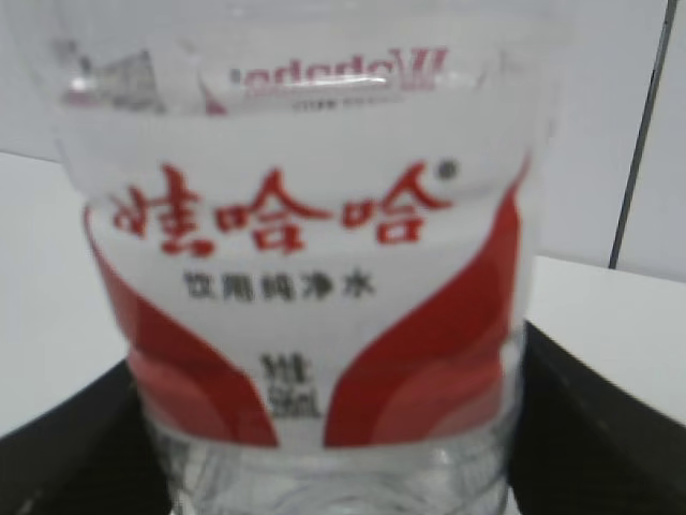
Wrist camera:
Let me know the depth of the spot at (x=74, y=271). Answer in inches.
12.6 in
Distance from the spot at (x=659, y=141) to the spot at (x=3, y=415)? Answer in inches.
12.6 in
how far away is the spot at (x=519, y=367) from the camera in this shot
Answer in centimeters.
9.6 cm
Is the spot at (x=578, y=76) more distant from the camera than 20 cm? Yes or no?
Yes
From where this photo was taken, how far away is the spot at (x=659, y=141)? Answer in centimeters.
25.5 cm
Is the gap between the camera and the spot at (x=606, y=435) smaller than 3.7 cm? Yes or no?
No
